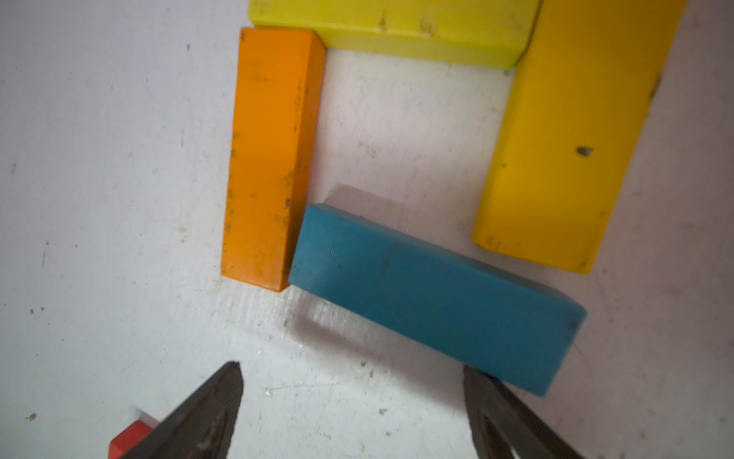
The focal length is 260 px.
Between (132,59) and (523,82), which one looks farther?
(132,59)

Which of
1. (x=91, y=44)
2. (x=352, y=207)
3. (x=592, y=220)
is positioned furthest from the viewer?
(x=91, y=44)

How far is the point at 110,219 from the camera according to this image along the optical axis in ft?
0.449

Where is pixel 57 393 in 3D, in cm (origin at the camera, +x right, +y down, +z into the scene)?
(-20.0, 10.2, 17.0)

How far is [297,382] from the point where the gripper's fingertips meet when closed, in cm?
4.2

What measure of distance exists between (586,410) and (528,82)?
0.106 m

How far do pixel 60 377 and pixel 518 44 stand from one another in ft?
0.958

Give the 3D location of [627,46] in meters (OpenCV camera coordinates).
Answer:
(0.068, -0.043, 0.064)

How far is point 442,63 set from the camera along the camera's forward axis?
0.087 metres

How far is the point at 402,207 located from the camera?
98mm

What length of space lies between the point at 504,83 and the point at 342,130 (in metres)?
0.057

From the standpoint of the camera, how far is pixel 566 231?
7.2 centimetres

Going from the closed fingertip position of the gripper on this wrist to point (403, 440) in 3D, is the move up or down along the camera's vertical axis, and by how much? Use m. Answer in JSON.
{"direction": "down", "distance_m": 0.034}

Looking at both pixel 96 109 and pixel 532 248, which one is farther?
pixel 96 109

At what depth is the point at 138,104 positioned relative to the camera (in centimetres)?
12.4

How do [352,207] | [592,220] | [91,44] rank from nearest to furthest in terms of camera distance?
[592,220], [352,207], [91,44]

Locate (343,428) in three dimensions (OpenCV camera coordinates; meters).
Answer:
(-0.007, 0.084, 0.117)

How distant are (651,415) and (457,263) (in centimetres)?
8.2

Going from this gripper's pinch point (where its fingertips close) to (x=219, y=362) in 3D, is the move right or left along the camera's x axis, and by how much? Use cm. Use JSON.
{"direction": "left", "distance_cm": 7.1}

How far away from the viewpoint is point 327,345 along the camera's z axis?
4.51 inches

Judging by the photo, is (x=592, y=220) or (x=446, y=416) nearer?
(x=592, y=220)

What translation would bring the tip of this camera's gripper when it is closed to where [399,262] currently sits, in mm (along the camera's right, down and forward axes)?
(13, -40, -8)

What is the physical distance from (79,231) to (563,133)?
0.745 feet

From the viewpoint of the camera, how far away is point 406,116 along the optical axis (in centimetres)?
9.3

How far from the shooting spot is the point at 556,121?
70 millimetres

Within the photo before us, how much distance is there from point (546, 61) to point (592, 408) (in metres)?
0.108

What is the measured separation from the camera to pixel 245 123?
0.315 feet
